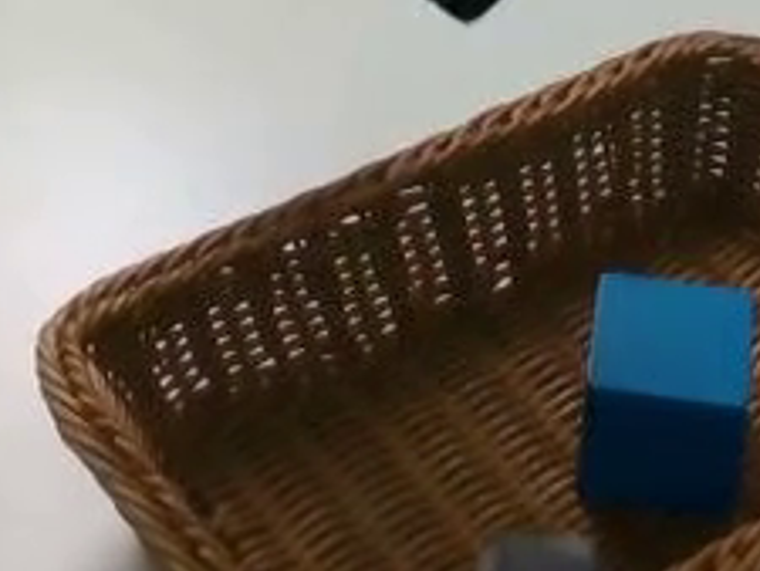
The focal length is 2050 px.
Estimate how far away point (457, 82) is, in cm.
83.7
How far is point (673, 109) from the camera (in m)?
0.75
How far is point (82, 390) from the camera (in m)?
0.61
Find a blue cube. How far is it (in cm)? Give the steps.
Position in the image: (667, 342)
Edge pixels: (657, 507), (678, 285)
Apparent size = sqrt((678 - 657)**2 + (507 - 285)**2) = 223 px
Actual size ~ 7.0 cm
Distance from the camera = focal length * actual size / apparent size = 2050 * 7.0 / 223 = 64.3 cm
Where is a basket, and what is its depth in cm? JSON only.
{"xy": [315, 400], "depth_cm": 68.6}
